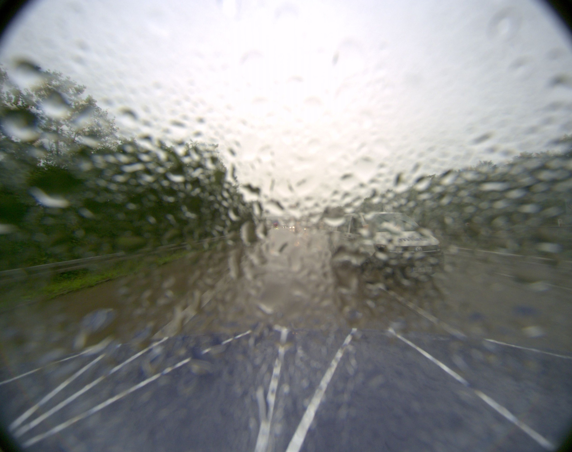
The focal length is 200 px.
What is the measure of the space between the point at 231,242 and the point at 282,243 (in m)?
5.72

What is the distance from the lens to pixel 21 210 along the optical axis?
23.5 ft

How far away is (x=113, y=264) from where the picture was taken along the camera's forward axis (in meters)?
7.14

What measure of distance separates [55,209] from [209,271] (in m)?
7.33

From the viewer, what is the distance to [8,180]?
738 cm

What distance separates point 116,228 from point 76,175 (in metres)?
3.04

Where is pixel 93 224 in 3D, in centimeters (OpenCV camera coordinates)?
(-945, -20, 982)

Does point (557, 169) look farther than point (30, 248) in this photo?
Yes

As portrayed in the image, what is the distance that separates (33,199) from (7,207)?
2.21 feet

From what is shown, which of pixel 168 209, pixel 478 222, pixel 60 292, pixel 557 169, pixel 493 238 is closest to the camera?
pixel 60 292

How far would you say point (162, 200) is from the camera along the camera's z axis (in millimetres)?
18338

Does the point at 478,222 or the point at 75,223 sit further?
the point at 478,222

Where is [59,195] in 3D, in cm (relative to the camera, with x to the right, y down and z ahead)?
(-940, -135, 829)

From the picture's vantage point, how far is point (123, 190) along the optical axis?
14743mm

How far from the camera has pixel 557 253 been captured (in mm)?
8054

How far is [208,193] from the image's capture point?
82.4ft

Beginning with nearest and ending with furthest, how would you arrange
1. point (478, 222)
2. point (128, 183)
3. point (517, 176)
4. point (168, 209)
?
1. point (128, 183)
2. point (168, 209)
3. point (517, 176)
4. point (478, 222)

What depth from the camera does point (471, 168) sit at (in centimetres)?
4491

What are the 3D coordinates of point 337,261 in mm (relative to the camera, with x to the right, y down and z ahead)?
(2072, 1376, 8248)

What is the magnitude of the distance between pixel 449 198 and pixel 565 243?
157 ft

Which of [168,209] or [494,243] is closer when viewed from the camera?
[494,243]

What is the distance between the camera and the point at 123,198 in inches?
507

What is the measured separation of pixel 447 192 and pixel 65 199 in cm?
6124
